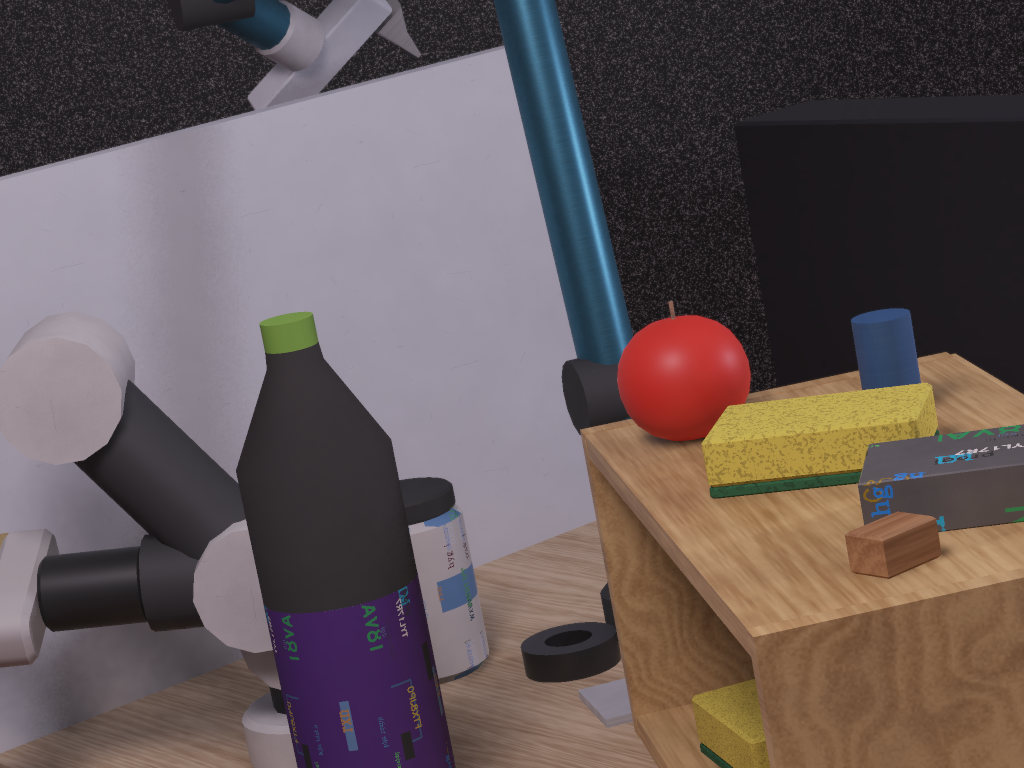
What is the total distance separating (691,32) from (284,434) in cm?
283.8

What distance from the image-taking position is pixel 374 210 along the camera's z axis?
2.136 m

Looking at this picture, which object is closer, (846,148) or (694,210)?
(846,148)

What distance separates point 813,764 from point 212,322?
2.781ft

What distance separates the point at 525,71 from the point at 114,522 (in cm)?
42.5

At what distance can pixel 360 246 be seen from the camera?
6.990ft

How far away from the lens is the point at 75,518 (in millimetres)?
2000

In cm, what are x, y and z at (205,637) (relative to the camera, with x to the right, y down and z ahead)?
(-21.7, 17.9, 206.9)

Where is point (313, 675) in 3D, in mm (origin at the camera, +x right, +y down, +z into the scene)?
(-109, 161, 1613)

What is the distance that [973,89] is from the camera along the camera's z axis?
14.460 feet

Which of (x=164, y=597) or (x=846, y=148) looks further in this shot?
(x=846, y=148)

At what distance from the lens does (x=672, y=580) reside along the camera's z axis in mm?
1758

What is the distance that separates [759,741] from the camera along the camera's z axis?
1591mm

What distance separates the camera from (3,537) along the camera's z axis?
1.868 metres

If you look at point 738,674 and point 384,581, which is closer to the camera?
point 384,581

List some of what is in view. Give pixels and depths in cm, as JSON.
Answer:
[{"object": "bottle", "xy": [337, 567], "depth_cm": 159.5}, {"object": "sponge", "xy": [810, 438], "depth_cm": 151.7}]

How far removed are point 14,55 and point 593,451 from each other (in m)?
2.713

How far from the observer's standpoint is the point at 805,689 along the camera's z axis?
1.307 metres
